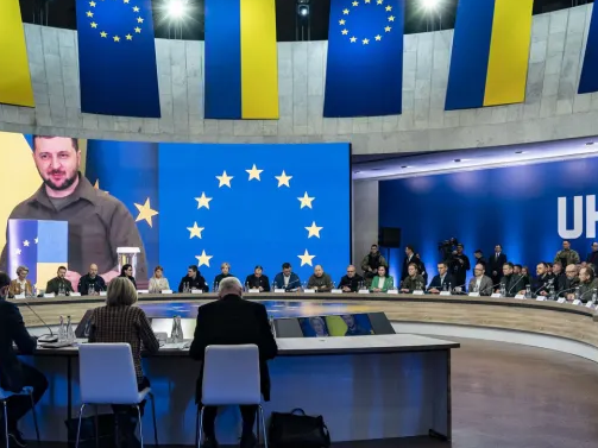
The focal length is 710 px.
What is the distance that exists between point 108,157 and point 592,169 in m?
8.89

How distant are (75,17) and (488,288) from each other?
8790 millimetres

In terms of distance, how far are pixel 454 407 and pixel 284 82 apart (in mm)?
9532

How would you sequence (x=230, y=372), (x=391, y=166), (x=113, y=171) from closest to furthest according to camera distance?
1. (x=230, y=372)
2. (x=113, y=171)
3. (x=391, y=166)

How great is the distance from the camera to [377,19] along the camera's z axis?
13465 millimetres

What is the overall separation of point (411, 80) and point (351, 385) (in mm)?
9708

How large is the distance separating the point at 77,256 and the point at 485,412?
30.0 feet

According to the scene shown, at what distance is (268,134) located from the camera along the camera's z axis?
14.1m

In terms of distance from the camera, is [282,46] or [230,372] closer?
[230,372]

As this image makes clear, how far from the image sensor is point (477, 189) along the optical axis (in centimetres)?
1495

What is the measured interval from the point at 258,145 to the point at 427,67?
3504 millimetres

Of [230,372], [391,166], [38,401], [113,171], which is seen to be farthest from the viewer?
[391,166]

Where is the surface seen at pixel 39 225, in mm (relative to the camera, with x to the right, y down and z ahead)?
(-4495, 20, 12425)

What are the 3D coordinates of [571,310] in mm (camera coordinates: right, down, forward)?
(3229, 1029, 8449)

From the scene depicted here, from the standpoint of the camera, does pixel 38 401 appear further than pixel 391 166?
No

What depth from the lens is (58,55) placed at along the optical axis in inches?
518

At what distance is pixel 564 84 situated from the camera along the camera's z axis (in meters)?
11.9

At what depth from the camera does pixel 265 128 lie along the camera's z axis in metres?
14.1

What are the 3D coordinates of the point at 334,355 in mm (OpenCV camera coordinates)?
(231, 853, 4619)

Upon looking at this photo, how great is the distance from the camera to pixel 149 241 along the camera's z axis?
523 inches

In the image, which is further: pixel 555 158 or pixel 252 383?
pixel 555 158

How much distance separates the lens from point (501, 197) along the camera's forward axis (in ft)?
47.6

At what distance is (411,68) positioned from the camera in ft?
44.2
